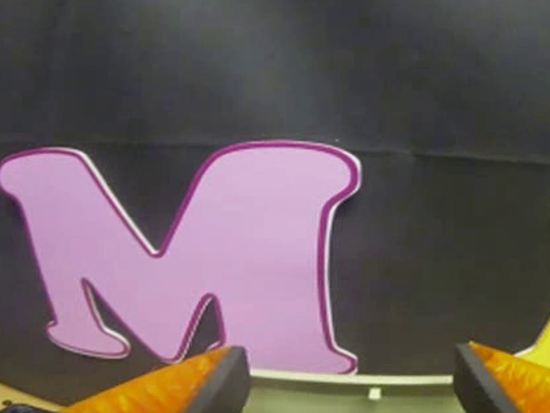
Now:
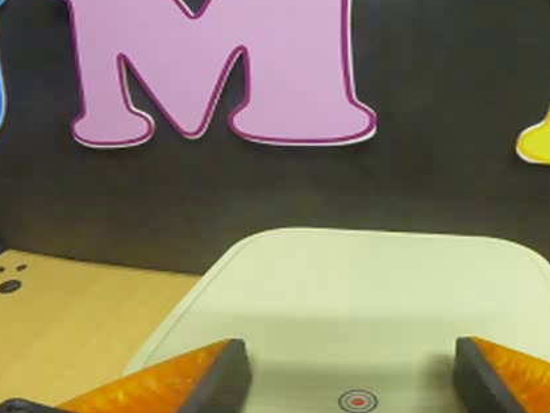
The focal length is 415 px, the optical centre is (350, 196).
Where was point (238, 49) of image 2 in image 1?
[207, 296]
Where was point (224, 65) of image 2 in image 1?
[194, 308]
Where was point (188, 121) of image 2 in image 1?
[164, 350]
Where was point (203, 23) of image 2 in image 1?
[165, 263]
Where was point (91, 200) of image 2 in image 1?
[66, 390]
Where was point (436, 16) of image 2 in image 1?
[425, 262]
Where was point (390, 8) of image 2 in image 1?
[373, 258]
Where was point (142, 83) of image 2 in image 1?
[111, 309]
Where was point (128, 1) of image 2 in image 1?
[82, 218]
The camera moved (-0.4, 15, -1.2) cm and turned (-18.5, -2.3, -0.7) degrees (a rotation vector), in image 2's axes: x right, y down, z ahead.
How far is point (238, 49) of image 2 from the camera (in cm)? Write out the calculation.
Match in image 1: (207, 296)
Lens distortion: too large to triangulate
Depth ≈ 38.7 cm
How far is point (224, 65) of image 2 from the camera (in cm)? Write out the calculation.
Match in image 1: (194, 308)
Lens distortion: too large to triangulate
Depth ≈ 39.8 cm
